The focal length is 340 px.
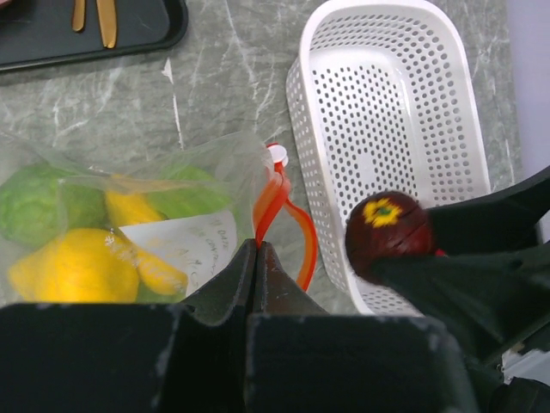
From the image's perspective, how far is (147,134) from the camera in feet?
1.113

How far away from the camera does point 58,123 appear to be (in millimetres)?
307

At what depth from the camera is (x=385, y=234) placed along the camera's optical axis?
21.1 centimetres

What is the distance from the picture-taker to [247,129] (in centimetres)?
38.4

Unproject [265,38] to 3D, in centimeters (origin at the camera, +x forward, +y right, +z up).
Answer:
(39.5, -0.9, 20.1)

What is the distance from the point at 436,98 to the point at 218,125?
29.4 centimetres

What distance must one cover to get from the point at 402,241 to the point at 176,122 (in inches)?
10.10

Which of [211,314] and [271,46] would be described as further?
[271,46]

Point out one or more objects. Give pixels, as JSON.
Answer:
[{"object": "clear zip-top bag", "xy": [202, 228]}, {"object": "orange-red zipper", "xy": [273, 194]}]

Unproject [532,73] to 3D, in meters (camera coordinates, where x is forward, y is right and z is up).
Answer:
(0.606, 0.471, 0.246)

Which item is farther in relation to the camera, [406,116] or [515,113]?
[515,113]

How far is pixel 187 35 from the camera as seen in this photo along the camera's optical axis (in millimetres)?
357

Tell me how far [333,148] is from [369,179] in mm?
69

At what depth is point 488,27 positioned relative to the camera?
1.861ft

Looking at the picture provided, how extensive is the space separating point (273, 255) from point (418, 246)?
0.408 ft

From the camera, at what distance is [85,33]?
12.40 inches

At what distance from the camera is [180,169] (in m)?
0.334

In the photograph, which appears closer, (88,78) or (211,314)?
(211,314)
